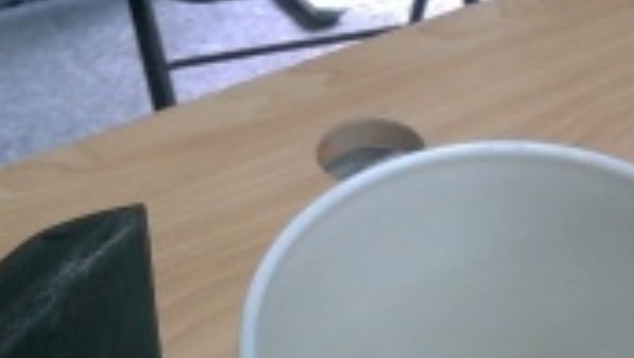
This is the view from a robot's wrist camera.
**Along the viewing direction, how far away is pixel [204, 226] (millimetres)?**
Roughly 340 millimetres

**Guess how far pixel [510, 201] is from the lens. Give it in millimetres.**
Roughly 131 millimetres

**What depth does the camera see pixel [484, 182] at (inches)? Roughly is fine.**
Roughly 5 inches

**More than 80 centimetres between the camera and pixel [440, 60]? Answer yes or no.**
No

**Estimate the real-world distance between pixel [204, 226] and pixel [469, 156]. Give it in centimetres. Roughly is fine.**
Roughly 22 centimetres

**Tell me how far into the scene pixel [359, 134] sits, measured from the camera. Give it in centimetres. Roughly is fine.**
Roughly 38 centimetres

